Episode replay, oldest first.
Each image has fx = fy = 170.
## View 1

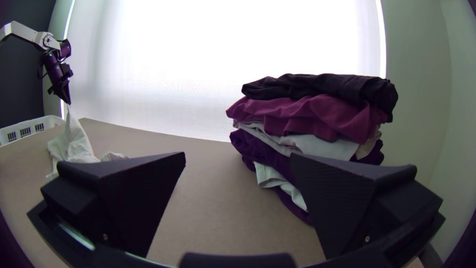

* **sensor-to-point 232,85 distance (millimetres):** 630
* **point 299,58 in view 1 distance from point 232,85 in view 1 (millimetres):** 271
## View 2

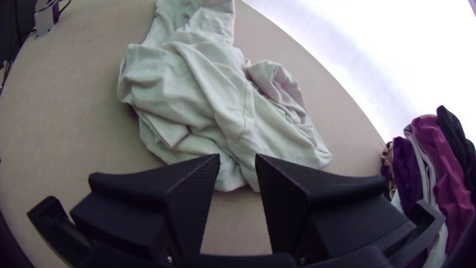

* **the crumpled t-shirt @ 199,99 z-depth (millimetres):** 133
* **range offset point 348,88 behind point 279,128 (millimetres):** 299
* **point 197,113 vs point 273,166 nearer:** point 273,166
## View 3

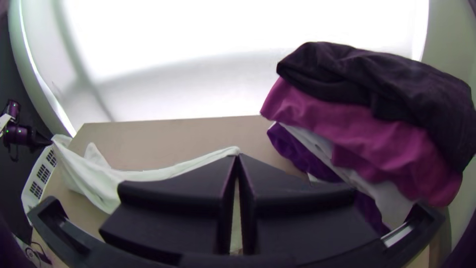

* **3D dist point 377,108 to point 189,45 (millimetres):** 443
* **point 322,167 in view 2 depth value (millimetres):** 201
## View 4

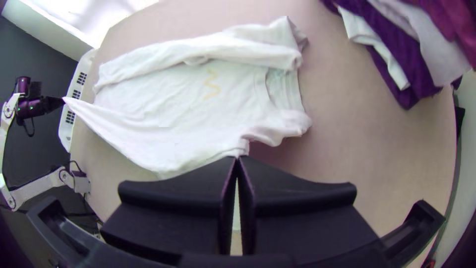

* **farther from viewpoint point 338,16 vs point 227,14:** point 227,14
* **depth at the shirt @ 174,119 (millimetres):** 272
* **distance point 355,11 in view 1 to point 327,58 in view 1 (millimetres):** 281
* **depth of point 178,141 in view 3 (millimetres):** 419
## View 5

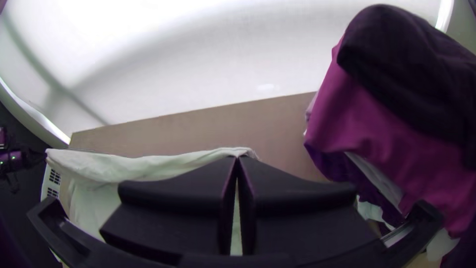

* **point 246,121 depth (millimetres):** 314
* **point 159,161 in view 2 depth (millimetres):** 136
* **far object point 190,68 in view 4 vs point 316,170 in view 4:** point 190,68 in view 4
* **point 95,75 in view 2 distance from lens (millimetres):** 157
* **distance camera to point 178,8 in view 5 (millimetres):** 244
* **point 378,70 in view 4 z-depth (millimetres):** 192
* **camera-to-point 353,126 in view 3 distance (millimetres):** 159
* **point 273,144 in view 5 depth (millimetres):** 279
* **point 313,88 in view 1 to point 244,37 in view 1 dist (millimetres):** 412
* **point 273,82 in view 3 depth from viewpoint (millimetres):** 479
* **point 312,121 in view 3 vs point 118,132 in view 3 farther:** point 118,132 in view 3
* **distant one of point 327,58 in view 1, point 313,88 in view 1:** point 327,58 in view 1
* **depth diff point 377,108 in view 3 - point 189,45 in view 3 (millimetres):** -288
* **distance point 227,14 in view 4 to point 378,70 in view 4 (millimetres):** 306
